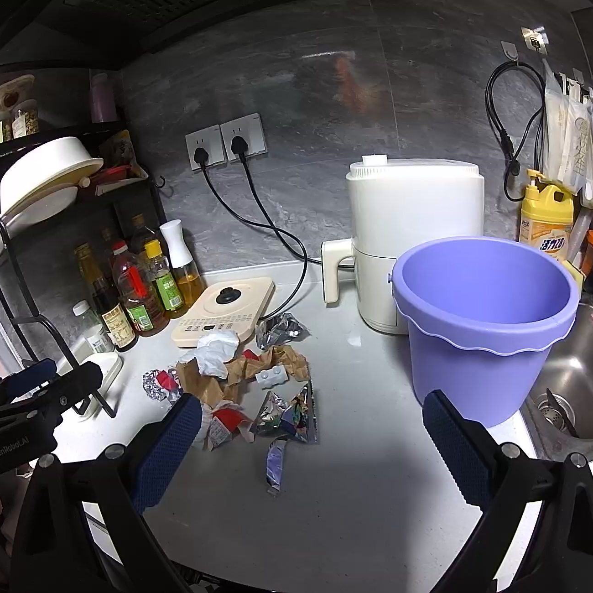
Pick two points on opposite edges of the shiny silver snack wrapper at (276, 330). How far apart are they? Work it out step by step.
Physical span ~ 7.7 cm
Edges: (255, 337), (300, 323)
Span in pixels = sqrt((300 - 255)**2 + (337 - 323)**2) = 47 px
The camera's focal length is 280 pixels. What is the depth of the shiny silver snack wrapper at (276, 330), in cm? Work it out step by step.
Distance from the camera = focal length * physical span / span in pixels = 280 * 7.7 / 47 = 45.9 cm
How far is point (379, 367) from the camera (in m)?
0.382
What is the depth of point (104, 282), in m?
0.461
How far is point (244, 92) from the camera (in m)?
0.423
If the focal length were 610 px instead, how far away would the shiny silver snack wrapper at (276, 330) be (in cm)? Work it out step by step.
Distance from the camera = focal length * physical span / span in pixels = 610 * 7.7 / 47 = 99.9 cm
